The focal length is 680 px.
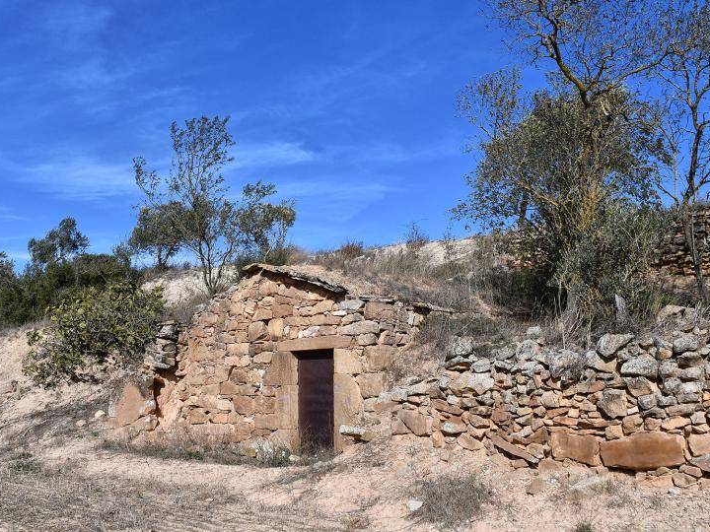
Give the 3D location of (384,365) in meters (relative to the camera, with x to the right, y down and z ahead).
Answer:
(0.45, 1.55, 10.46)

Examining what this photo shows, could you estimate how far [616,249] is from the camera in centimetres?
981

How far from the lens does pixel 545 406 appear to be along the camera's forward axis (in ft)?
26.6

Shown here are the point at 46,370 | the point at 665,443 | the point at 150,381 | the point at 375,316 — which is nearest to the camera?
the point at 665,443

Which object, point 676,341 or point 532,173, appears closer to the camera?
point 676,341

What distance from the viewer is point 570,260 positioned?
33.1 feet

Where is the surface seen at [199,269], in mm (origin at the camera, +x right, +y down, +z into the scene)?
(-5563, 125, 24405)

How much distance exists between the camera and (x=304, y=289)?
38.5 feet

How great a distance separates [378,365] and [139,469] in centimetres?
401

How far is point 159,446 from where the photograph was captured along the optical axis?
12.2 metres

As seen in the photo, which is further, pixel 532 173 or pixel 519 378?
pixel 532 173

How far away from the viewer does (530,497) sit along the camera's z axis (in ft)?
24.7

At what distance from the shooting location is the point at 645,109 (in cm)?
1183

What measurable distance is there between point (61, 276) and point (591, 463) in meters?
18.6

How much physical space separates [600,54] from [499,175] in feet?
8.89

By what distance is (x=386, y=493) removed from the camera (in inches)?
327

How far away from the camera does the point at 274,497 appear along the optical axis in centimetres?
878

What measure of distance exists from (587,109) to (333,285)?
208 inches

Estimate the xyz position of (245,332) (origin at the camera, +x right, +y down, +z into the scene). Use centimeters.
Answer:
(-201, 122, 1247)

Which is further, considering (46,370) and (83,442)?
(46,370)

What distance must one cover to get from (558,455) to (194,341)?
7.70 meters

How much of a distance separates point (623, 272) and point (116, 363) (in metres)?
11.0

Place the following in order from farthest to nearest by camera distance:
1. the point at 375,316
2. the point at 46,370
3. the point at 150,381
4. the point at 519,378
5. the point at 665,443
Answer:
the point at 46,370, the point at 150,381, the point at 375,316, the point at 519,378, the point at 665,443
